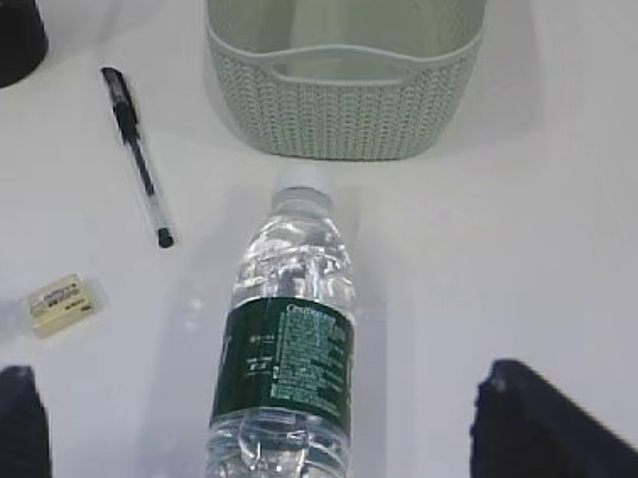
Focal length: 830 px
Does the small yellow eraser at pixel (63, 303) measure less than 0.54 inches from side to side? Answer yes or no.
No
